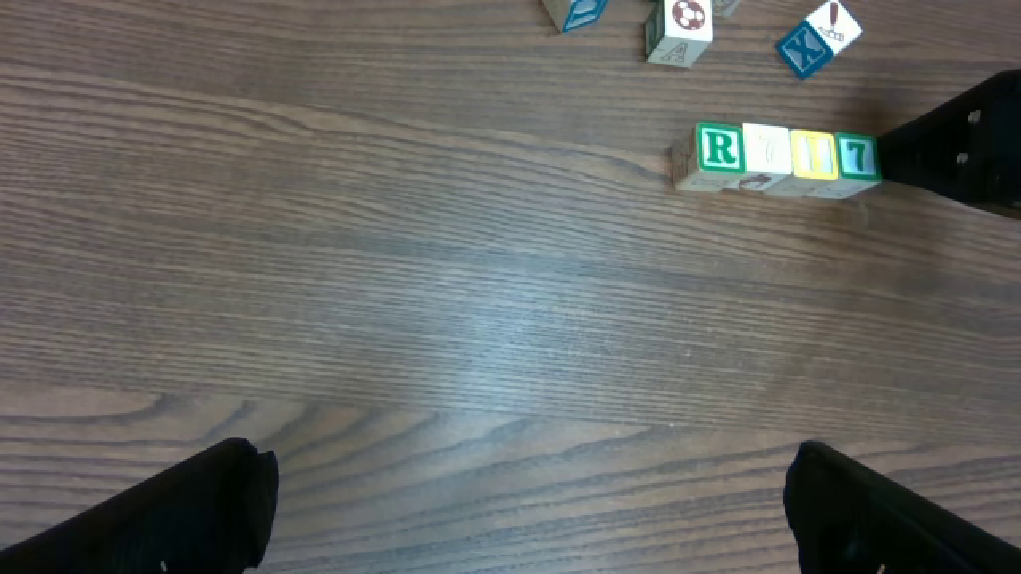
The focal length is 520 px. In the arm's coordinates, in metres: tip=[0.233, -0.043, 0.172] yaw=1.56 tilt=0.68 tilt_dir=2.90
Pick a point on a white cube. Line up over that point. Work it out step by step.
White cube: pixel (678, 26)
Going straight down, the gripper lands at: (446, 421)
Offset right in the image ≈ 0.128 m
Offset up in the image ≈ 0.227 m
Image right, in the arm's axes = (cos(yaw), sin(yaw)) = (cos(1.56), sin(1.56)) = (0.011, 1.000)
Image up, in the arm's axes = (-sin(yaw), cos(yaw)) = (-1.000, 0.011)
Move = offset right × image right + offset up × image up = 0.128 × (0.011, 1.000) + 0.227 × (-1.000, 0.011) = (-0.226, 0.130) m
Target = tip + move = (0.233, -0.043) + (-0.226, 0.130) = (0.007, 0.087) m
Length of the move = √((-0.226)² + 0.130²) = 0.261 m
Lined up before the move (within 0.02 m)? 0.261 ≥ 0.02, so no
